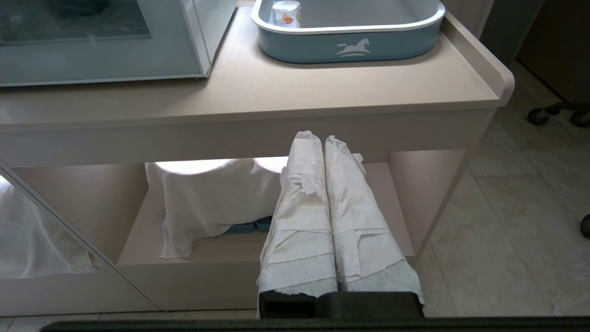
Would you say the spot at pixel x=212, y=313 or the spot at pixel x=294, y=81 is farther from the camera? Answer in JSON.
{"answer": "spot at pixel x=212, y=313"}
Let me know the depth of the spot at pixel x=440, y=286. (in mm) Answer in JSON.
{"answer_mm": 1114}
Is the distance from the camera to the spot at pixel x=542, y=256 smaller than the distance from the camera to the spot at pixel x=100, y=214? Answer in JSON.
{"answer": false}
What's the range from the camera to the spot at pixel x=371, y=168 (mm)? Answer in JSON.
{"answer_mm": 1018}
